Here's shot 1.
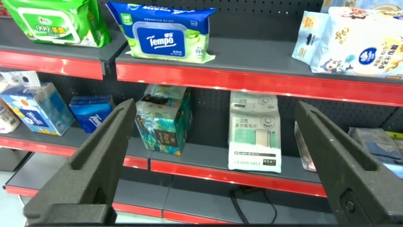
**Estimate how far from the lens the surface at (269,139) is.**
About 695 millimetres.

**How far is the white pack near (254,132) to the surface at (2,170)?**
Around 1456 millimetres.

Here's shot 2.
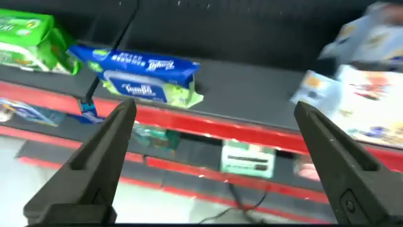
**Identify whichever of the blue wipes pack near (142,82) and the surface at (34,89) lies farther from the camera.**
It's the surface at (34,89).

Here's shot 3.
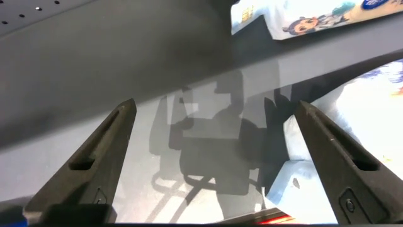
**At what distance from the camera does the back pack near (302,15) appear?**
Depth: 175 millimetres.

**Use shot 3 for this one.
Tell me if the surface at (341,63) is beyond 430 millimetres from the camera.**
nope

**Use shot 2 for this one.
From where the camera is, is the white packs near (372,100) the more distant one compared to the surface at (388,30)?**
nope

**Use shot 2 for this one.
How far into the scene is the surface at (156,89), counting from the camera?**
Estimated at 340 millimetres.

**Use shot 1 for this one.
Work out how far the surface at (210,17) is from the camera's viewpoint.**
The depth is 601 millimetres.

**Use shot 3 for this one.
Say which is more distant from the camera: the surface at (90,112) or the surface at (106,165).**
The surface at (90,112), I'd say.

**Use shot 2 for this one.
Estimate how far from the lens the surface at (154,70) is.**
308 millimetres, roughly.

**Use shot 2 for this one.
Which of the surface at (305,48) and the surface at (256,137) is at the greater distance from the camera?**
the surface at (305,48)

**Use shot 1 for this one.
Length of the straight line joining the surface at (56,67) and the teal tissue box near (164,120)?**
Just about 287 millimetres.

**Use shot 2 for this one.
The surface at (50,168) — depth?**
Approximately 1214 millimetres.

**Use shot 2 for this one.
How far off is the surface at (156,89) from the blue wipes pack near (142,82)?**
About 26 millimetres.

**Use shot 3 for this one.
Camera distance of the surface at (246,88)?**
The surface at (246,88) sits about 221 millimetres away.

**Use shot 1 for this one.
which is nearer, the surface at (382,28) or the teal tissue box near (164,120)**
Should be the surface at (382,28).

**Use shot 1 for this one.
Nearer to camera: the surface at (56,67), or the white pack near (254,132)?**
It's the surface at (56,67).

